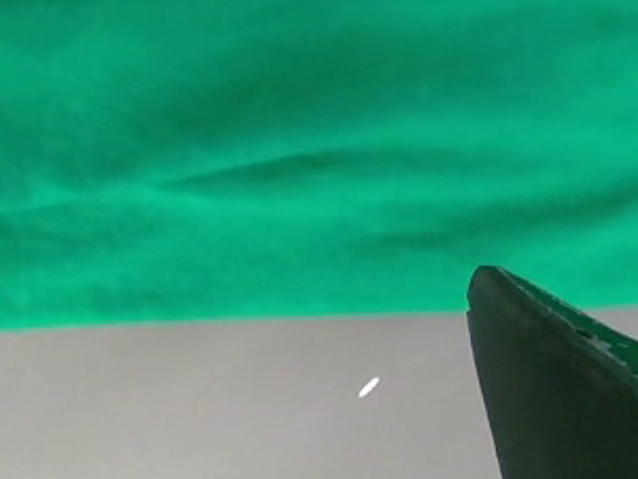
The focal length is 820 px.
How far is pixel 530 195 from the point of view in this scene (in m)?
0.21

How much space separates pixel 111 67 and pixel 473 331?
9.4cm

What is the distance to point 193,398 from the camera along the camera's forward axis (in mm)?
247

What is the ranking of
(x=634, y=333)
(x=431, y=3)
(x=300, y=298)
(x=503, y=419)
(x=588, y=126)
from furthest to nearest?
(x=634, y=333) → (x=300, y=298) → (x=588, y=126) → (x=431, y=3) → (x=503, y=419)

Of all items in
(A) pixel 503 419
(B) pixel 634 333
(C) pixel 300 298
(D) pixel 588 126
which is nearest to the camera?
(A) pixel 503 419

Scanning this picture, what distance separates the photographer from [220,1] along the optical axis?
0.17m

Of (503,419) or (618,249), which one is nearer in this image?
(503,419)

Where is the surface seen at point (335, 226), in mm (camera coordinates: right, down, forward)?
(4, -4, 215)

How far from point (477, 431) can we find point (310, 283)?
89 mm

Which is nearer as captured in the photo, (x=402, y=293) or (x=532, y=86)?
(x=532, y=86)

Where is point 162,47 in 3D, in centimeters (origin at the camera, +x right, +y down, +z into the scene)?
(-3.5, -4.2, 17.6)

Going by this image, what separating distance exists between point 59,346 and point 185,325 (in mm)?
36

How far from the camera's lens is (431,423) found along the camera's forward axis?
27.0 cm

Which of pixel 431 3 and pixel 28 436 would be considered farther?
pixel 28 436

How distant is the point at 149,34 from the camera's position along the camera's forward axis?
174mm

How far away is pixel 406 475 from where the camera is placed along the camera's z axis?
28.3 centimetres

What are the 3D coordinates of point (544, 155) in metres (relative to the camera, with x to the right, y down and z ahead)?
(0.055, -0.021, 0.206)

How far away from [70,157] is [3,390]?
85 mm

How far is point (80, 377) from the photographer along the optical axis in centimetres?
23.6

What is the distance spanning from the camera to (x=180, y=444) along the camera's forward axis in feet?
0.84

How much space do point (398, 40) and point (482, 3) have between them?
20 millimetres

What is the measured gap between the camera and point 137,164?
190 millimetres

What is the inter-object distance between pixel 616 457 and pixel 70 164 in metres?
0.13
